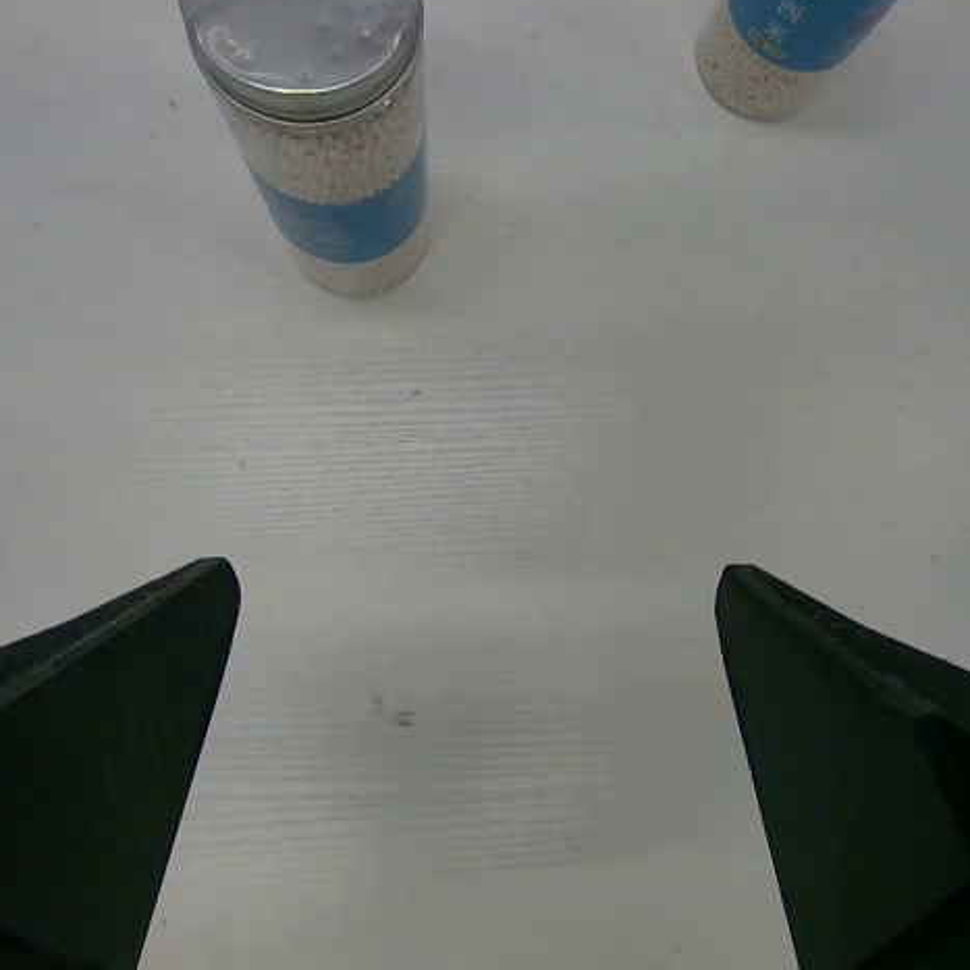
Prompt: left shift needed to align gripper with the silver-lidded jar at pixel (310, 57)? (Y/N)
Response: Y

Prompt: What is the forward (approach-axis) distance from the jaw tips to the silver-lidded jar at pixel (310, 57)?
Response: The approach depth from the fingertips to the silver-lidded jar at pixel (310, 57) is about 11.3 cm.

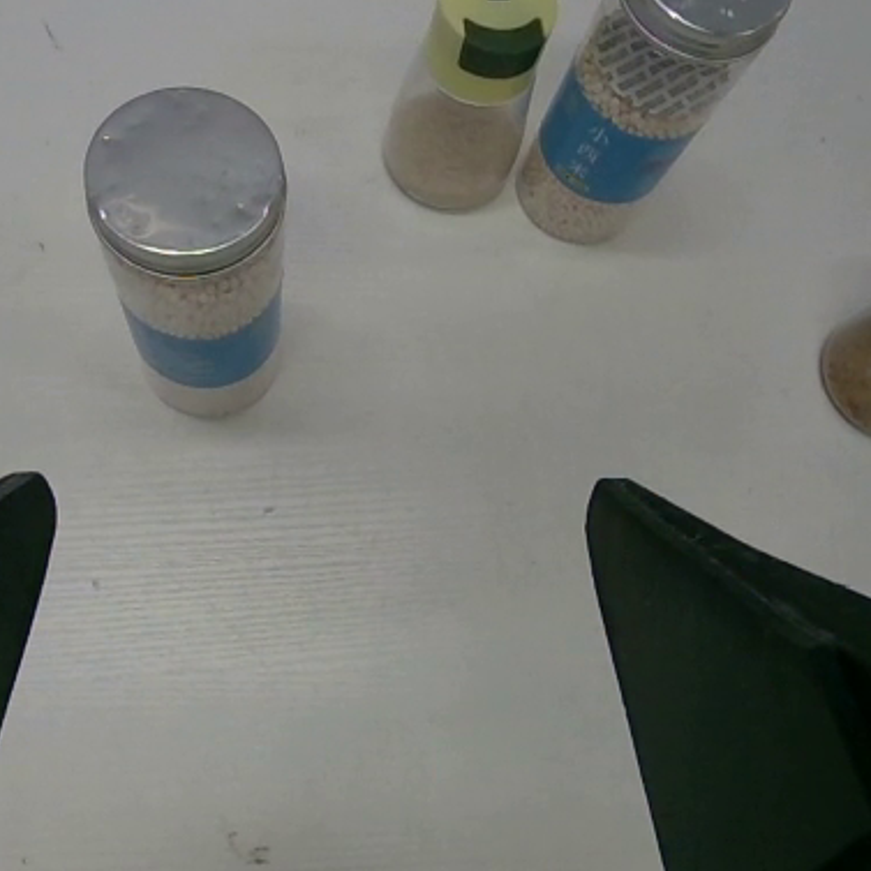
Prompt: left shift needed to align gripper with the silver-lidded jar at pixel (185, 174)? (Y/N)
Response: Y

Prompt: What is the forward (approach-axis) distance from the jaw tips to the silver-lidded jar at pixel (185, 174)?
Response: The approach depth from the fingertips to the silver-lidded jar at pixel (185, 174) is about 12.6 cm.

